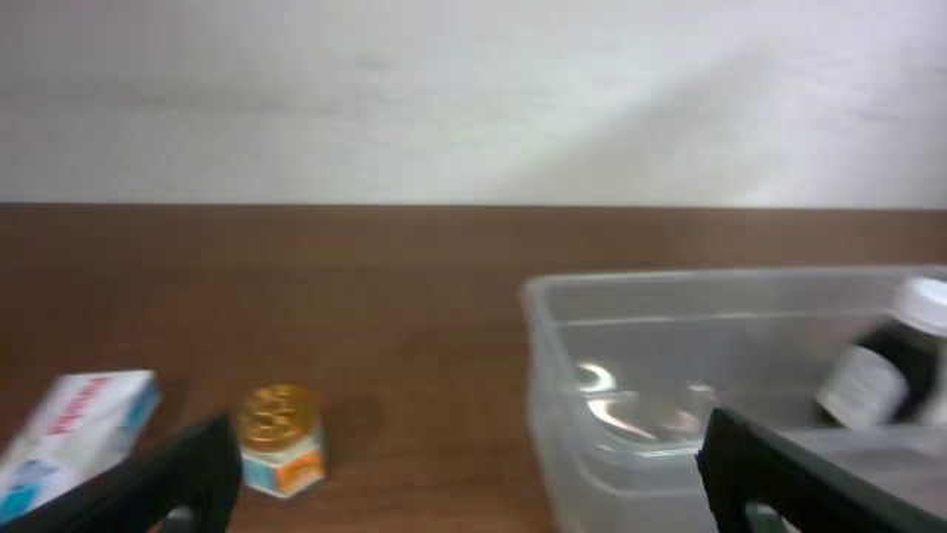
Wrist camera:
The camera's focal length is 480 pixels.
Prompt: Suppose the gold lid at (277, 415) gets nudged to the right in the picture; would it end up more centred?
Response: yes

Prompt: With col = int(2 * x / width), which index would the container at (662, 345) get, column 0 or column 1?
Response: column 1

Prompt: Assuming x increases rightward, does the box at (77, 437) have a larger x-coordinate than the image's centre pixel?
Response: no

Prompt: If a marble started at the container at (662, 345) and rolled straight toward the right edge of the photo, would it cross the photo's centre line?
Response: no

